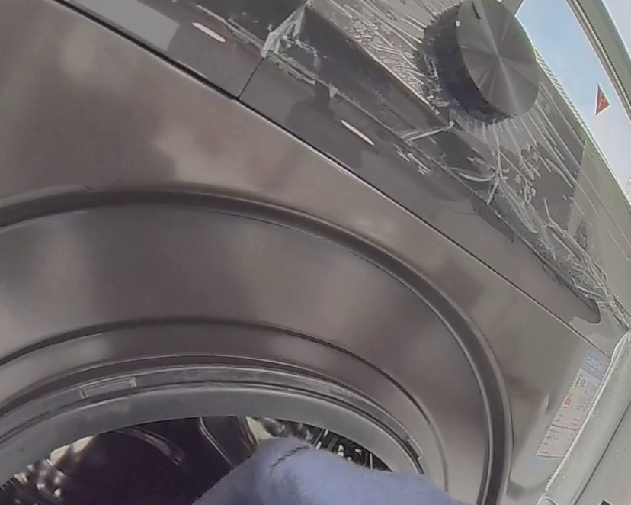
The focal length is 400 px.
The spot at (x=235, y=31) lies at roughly 0.13 m from the camera.
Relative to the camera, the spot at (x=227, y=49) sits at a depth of 0.13 m.
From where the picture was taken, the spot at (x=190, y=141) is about 0.14 m away.
